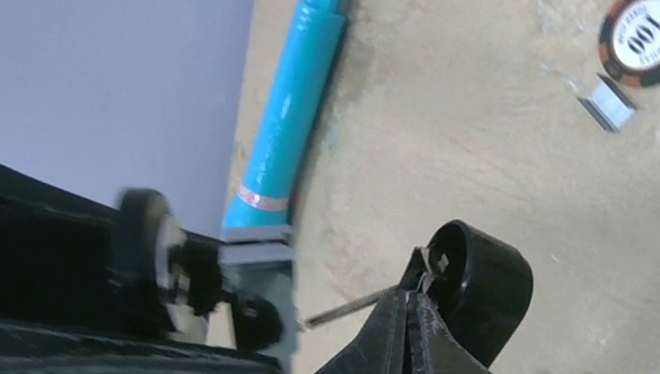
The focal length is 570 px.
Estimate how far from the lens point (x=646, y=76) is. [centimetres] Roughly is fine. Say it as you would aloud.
Twenty centimetres.
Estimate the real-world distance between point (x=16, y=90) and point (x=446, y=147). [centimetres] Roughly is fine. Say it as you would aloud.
Thirty-seven centimetres.
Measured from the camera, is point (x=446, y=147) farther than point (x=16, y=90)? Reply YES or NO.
NO.
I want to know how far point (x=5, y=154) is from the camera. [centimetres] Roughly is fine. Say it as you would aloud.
Fifty-one centimetres.
